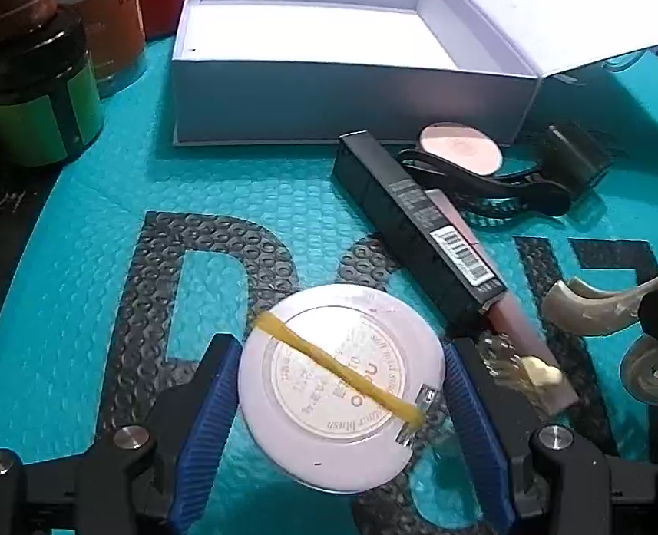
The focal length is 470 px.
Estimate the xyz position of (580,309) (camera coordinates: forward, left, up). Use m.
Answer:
(0.174, -0.103, -0.019)

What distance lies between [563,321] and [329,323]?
117mm

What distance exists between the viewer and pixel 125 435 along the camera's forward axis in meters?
0.08

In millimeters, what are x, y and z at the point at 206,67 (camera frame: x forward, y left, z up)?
(222, 64, 102)

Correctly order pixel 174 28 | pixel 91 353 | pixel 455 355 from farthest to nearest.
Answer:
pixel 174 28, pixel 91 353, pixel 455 355

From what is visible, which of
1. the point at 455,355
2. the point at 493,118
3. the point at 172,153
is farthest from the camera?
the point at 493,118

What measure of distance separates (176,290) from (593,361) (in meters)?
0.20

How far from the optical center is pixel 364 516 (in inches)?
6.07

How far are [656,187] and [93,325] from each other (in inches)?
15.44

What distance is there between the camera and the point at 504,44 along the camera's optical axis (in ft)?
0.94

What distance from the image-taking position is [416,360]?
11.8 cm

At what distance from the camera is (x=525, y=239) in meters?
0.25

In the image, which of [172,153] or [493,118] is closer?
[172,153]

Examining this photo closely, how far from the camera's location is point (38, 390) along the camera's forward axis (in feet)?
0.53

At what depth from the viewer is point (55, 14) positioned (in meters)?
0.20

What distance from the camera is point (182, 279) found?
0.676 ft

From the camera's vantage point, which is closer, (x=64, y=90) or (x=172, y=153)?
(x=64, y=90)

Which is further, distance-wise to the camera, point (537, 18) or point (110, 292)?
point (537, 18)

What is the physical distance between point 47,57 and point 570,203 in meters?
0.31

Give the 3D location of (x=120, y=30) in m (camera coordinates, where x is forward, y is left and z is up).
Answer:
(0.259, 0.139, 0.153)

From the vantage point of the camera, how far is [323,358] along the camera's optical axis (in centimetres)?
11.5

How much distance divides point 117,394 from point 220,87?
16.2 centimetres
